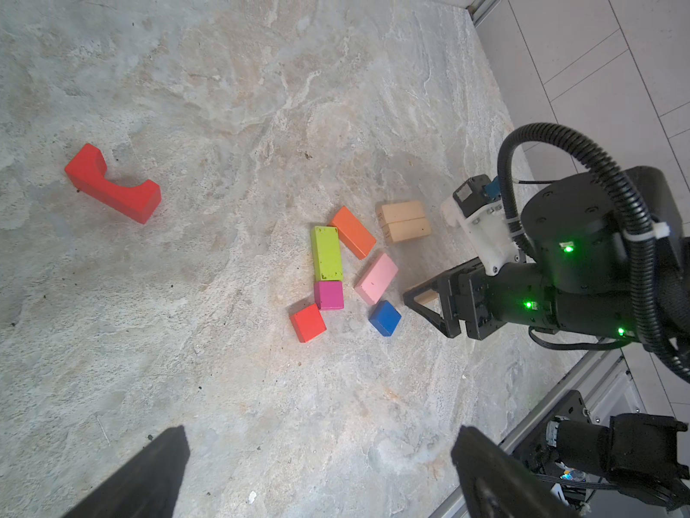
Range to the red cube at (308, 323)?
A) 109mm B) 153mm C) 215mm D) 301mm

D

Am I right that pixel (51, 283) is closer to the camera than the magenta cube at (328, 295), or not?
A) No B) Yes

B

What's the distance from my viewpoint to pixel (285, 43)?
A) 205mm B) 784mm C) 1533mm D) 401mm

D

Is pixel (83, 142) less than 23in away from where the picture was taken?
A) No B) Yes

B

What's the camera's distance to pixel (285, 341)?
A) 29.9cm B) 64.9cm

A

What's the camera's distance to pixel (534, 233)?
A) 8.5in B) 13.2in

A

